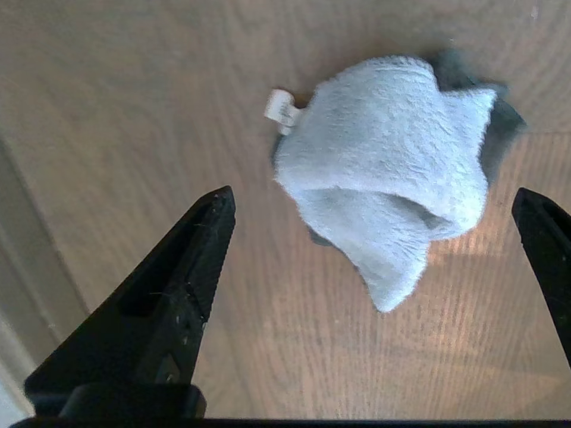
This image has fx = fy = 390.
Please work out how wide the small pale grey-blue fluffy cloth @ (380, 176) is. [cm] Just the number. 10.5
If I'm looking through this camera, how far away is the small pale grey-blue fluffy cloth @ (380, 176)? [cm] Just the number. 16.4
